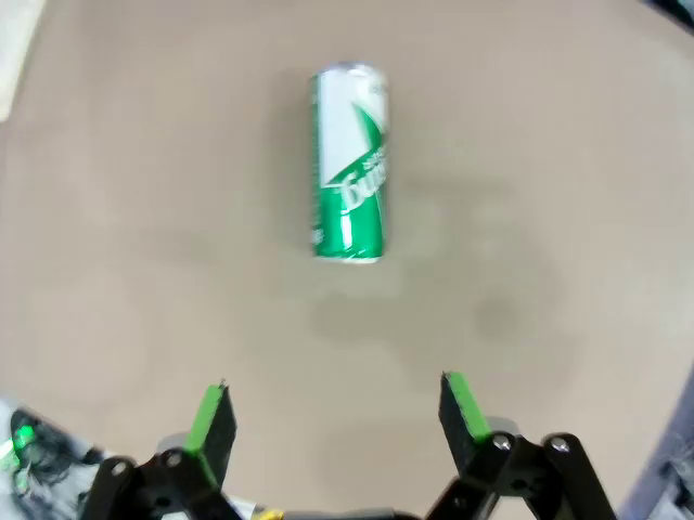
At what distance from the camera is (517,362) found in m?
0.31

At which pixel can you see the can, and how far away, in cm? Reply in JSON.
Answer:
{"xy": [349, 161], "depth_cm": 24.1}

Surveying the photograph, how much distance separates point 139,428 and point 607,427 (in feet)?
1.58

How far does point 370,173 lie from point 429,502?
0.31 m

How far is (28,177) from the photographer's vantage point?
1.013ft

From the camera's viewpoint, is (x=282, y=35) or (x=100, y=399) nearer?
(x=282, y=35)

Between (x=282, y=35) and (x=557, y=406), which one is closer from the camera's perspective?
(x=282, y=35)

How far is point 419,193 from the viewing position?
0.29 metres

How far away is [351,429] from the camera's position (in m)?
0.32

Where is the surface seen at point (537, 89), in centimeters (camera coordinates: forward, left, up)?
(27.1, -15.6, 14.7)

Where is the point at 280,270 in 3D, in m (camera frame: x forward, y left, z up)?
(0.306, 0.053, -0.002)

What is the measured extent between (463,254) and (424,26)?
188 mm

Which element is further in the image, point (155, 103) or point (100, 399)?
point (100, 399)

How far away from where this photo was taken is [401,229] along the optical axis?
0.30 m

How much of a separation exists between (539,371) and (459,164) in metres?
0.19

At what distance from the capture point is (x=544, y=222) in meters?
0.29

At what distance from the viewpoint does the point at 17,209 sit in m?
0.32

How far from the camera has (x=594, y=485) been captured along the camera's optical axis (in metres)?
0.08
